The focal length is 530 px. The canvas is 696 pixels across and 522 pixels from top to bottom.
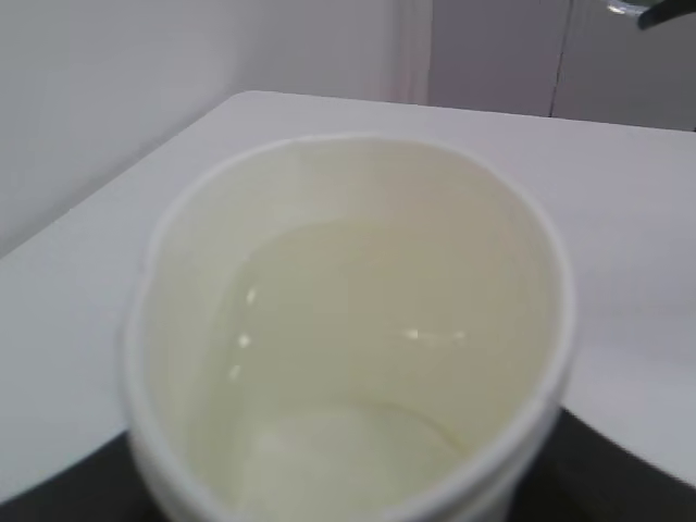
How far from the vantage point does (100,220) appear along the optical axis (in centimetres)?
45.0

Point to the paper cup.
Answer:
(348, 336)

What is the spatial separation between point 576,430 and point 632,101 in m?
1.728

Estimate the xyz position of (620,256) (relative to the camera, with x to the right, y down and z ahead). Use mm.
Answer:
(196, 9, 388)

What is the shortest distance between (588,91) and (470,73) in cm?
34.7

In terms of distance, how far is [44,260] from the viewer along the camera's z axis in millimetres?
406

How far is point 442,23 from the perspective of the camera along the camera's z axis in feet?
4.799

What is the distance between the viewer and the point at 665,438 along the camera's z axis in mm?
266

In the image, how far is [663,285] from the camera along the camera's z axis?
362 millimetres

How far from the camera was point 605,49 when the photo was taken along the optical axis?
4.845ft

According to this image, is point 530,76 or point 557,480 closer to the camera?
point 557,480

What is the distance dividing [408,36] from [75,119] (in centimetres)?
113.5

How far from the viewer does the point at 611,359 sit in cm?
30.8

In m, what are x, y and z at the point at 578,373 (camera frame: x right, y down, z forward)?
(0.128, 0.072, 0.300)

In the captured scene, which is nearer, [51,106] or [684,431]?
[684,431]

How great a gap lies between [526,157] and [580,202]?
9.0 cm

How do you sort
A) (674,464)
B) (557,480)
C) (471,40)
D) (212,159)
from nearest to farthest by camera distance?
(557,480) → (674,464) → (212,159) → (471,40)

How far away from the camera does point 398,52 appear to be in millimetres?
1394
